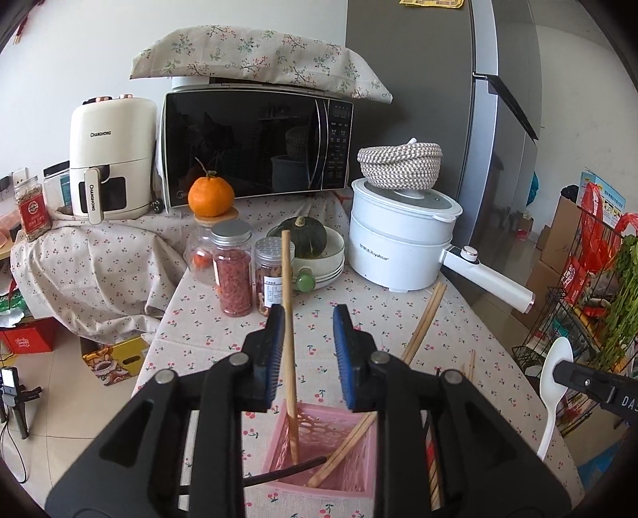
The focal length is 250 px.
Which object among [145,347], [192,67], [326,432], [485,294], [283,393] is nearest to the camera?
[326,432]

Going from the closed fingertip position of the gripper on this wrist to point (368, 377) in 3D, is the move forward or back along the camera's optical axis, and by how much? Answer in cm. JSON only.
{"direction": "back", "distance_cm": 5.5}

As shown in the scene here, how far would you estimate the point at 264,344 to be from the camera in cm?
8.6

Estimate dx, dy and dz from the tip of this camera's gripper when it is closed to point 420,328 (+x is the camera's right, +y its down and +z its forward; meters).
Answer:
(0.078, 0.019, 0.021)

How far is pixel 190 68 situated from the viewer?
0.30 m

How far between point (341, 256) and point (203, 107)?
391mm

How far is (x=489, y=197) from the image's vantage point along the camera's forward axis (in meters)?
0.49

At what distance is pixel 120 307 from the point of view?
0.45m

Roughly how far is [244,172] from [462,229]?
0.54 metres

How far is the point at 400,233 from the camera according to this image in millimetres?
394

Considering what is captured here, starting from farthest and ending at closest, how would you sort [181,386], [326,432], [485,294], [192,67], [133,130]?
[485,294] → [133,130] → [192,67] → [326,432] → [181,386]

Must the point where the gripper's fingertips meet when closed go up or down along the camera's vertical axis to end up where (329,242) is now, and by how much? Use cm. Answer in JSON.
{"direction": "up", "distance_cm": 5.2}

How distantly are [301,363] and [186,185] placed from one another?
39.3 centimetres

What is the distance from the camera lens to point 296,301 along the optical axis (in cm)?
41.9

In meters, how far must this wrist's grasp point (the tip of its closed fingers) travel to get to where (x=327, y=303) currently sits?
0.30

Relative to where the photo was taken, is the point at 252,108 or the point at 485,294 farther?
the point at 485,294

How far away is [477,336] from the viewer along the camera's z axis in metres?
0.35

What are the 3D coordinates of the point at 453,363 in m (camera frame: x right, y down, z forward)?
(0.225, 0.175, 0.302)

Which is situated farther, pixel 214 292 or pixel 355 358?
pixel 214 292

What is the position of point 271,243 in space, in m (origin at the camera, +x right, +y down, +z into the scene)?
(-0.053, -0.010, 0.352)

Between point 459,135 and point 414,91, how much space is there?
0.20 meters

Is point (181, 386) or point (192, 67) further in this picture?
point (192, 67)

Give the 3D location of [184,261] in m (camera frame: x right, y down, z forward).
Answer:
(-0.291, 0.025, 0.523)

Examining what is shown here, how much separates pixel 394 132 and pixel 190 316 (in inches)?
27.92

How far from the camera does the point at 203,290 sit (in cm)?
41.4

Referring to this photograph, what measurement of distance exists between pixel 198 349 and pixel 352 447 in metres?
0.25

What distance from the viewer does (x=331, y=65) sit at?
438 millimetres
